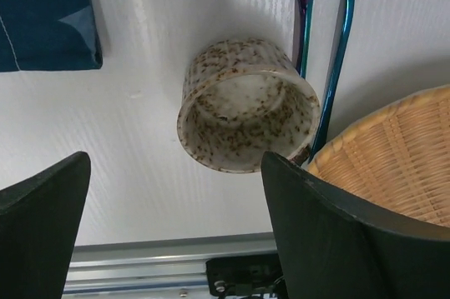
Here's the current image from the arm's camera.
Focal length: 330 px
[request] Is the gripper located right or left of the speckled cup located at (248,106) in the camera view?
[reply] Left
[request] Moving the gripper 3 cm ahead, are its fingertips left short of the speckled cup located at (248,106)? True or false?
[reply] True
